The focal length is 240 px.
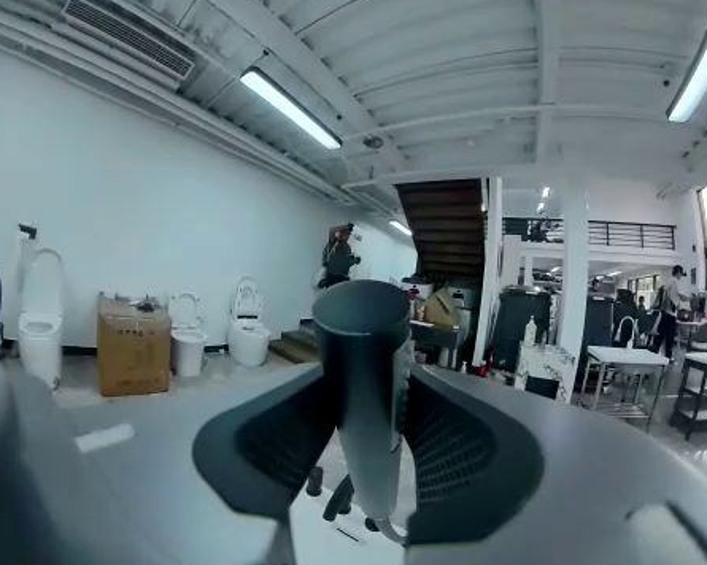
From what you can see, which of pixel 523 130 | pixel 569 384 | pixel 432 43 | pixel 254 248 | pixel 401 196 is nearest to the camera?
pixel 432 43

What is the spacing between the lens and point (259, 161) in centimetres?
286.3

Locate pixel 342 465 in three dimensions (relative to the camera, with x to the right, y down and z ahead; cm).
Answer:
(-8.6, 120.7, 141.1)

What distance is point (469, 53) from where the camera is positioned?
1.15 m

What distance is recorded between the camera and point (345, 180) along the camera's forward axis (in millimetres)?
3841

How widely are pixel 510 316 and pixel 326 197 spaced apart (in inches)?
136.29

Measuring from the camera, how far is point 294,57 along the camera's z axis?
4.372ft

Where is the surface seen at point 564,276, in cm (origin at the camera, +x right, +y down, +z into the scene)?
(209.7, 0.4, 190.5)

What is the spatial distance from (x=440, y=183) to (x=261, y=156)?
99.24 inches

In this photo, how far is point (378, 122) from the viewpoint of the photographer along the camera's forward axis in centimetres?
227.3

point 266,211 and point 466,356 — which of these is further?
point 266,211

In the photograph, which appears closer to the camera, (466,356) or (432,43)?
(432,43)

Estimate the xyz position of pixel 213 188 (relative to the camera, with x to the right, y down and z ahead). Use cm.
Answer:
(-173.1, -111.1, 258.8)

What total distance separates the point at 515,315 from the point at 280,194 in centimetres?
354.6

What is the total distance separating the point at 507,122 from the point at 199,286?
3847mm

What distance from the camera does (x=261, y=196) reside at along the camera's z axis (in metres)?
3.16

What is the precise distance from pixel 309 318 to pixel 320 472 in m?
3.76

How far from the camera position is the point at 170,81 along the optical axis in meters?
1.44

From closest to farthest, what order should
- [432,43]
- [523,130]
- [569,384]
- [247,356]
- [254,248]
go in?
[432,43] → [569,384] → [523,130] → [247,356] → [254,248]

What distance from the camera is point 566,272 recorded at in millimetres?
1865

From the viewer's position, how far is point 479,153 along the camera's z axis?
7.931 ft

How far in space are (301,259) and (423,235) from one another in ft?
7.21

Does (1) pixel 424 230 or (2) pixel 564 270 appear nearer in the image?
(2) pixel 564 270
